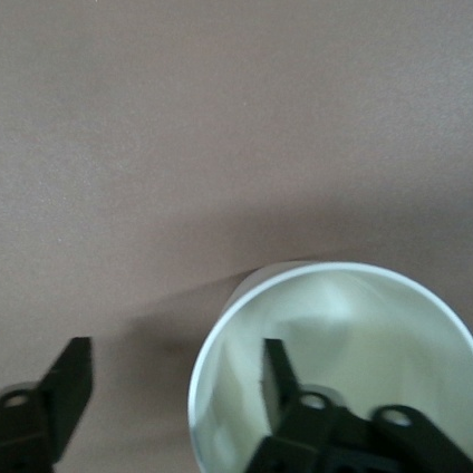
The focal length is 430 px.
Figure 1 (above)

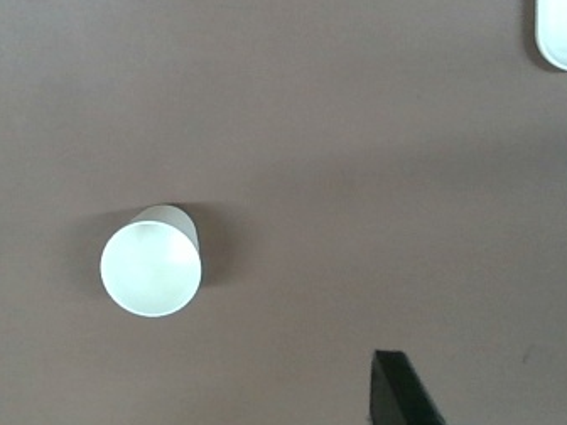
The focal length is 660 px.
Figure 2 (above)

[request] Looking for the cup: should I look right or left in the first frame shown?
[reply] right
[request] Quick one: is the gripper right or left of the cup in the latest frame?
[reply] right
